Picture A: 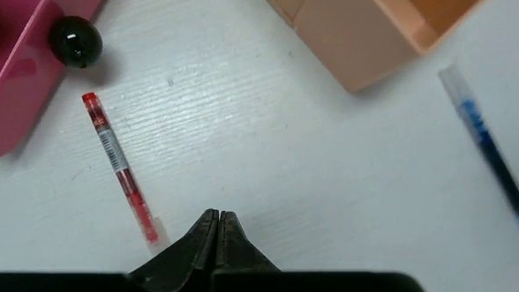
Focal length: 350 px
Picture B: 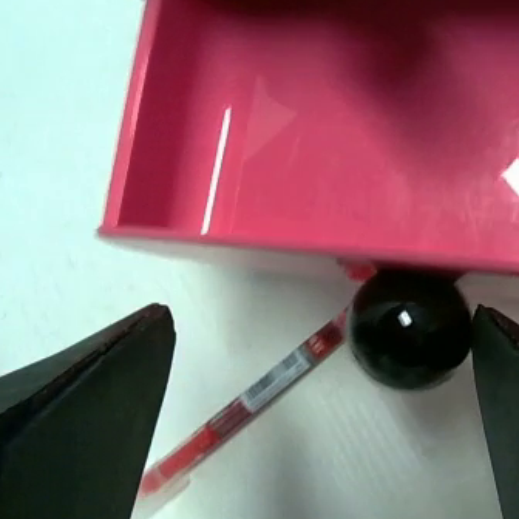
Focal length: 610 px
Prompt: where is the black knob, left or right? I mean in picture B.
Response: Right.

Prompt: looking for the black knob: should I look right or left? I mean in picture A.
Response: Left.

